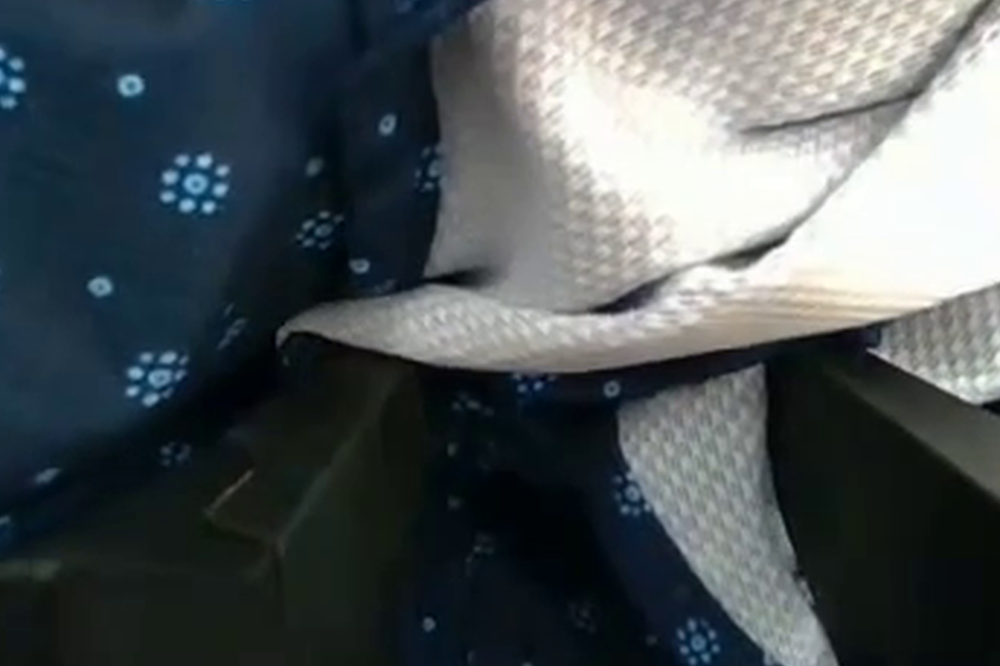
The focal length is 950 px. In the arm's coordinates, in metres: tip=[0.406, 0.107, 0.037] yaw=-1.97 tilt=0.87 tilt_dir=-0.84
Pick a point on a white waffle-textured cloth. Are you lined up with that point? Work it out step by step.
White waffle-textured cloth: at (809, 111)
Where the gripper would land if lowered vertically: (597, 362)
Offset right in the image ≈ 0.000 m
Offset up in the image ≈ 0.015 m
Image right, in the arm's axes = (cos(yaw), sin(yaw)) = (cos(-1.97), sin(-1.97)) = (-0.389, -0.921)
Image up, in the arm's axes = (-sin(yaw), cos(yaw)) = (0.921, -0.389)
Move = offset right · image right + offset up · image up = 0.000 · (-0.389, -0.921) + 0.015 · (0.921, -0.389) = (0.014, -0.006) m
Goal = tip + move = (0.406, 0.107) + (0.014, -0.006) = (0.420, 0.101) m
Distance to move = √(0.014² + (-0.006)²) = 0.015 m
Lined up (within 0.02 m)? 0.015 < 0.02, so yes
